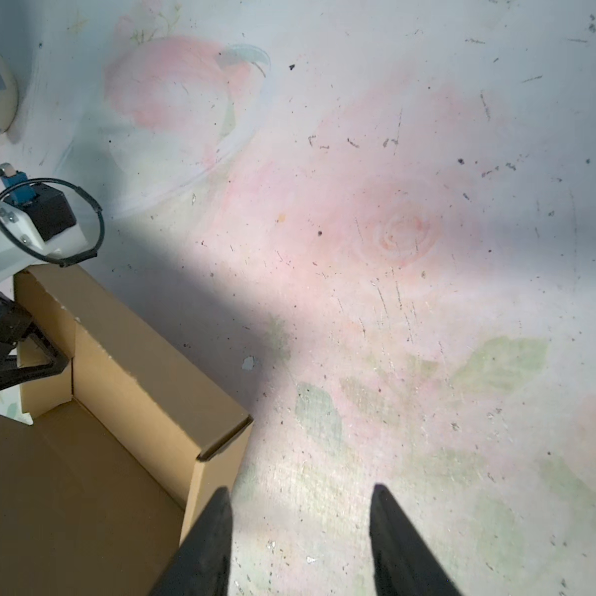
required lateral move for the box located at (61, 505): left
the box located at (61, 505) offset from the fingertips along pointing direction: 9.5 cm
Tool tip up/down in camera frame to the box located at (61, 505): down
